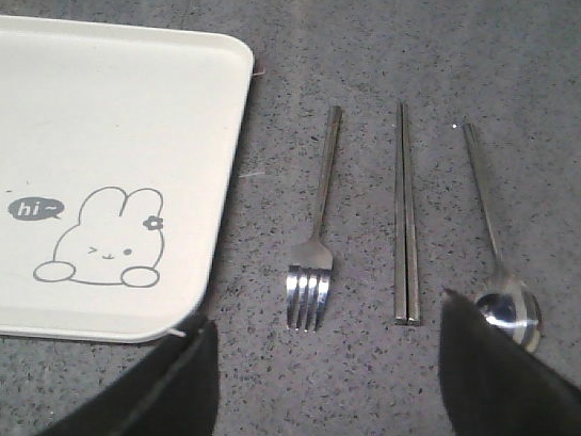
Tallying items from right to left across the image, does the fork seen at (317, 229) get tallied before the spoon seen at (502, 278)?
No.
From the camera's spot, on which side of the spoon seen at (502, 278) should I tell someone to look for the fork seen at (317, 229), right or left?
Left.
